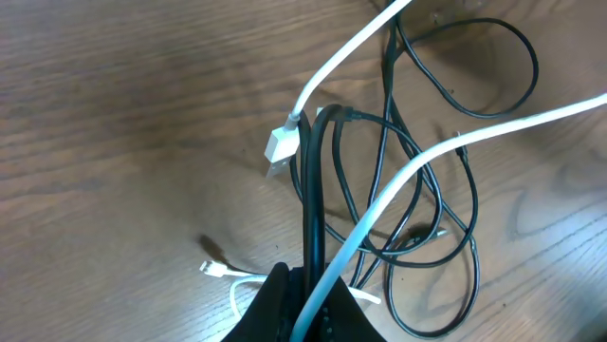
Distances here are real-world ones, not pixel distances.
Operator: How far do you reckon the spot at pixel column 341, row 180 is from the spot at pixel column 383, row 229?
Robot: Around 6.3 centimetres.
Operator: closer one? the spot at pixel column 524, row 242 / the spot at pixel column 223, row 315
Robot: The spot at pixel column 223, row 315.
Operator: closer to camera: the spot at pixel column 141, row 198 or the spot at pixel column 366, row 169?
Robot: The spot at pixel column 141, row 198.
